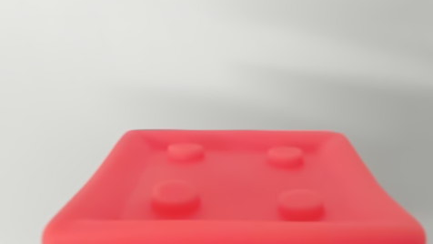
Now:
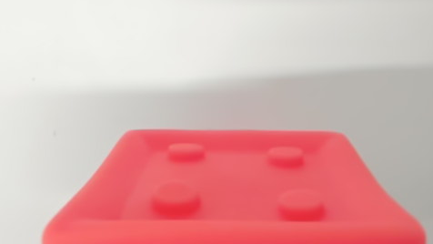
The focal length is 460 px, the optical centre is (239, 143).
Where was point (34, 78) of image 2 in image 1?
out of view
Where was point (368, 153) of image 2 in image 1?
[302, 54]
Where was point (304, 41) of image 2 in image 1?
out of view
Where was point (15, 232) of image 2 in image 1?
[43, 53]
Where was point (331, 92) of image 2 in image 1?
[286, 5]
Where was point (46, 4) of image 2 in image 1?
out of view
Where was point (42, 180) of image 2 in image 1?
[73, 19]
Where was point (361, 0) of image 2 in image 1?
out of view
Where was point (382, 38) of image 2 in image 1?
out of view
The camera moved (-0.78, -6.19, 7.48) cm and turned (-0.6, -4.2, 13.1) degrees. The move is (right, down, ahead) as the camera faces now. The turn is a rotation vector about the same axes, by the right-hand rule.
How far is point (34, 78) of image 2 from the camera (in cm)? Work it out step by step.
Same point in image 1: out of view, so can't triangulate
Depth by eye ≈ 16.2 cm
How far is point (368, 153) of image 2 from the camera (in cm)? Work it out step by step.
Same point in image 1: (302, 54)
Lens distortion: small
Corrected for the turn = (302, 54) rotated by (0.6, 4.2, -13.1) degrees = (314, 32)
Disparity in y = 32 − 153 = -121 px
Pixels from centre = 32 − 143 = -111 px
Depth = (focal length × move down − pixels from centre × move ahead) / disparity = (460 × (-6.19) − (-111) × 7.48) / (-121) = (-2847.4 − (-830.28)) / (-121) = -2017.12 / (-121) = 16.7 cm
